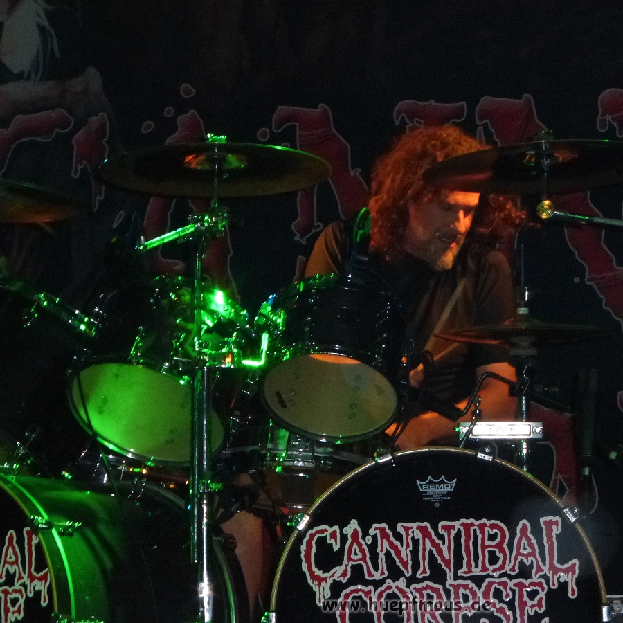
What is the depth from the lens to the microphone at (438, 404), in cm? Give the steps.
Edge pixels: (408, 407), (463, 413)
True span parallel to the image plane ≈ 10.9 cm
Apparent span = √((463 - 408)² + (413 - 407)²) = 55 px
Focal length ≈ 3290 px
Depth = focal length × true span / apparent span = 3290 × 10.9 / 55 = 652.0 cm
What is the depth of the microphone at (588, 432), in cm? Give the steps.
Edge pixels: (587, 367), (586, 515)
True span parallel to the image plane ≈ 28.7 cm
Apparent span = √((587 - 586)² + (515 - 367)²) = 148 px
Depth = focal length × true span / apparent span = 3290 × 28.7 / 148 = 638.0 cm
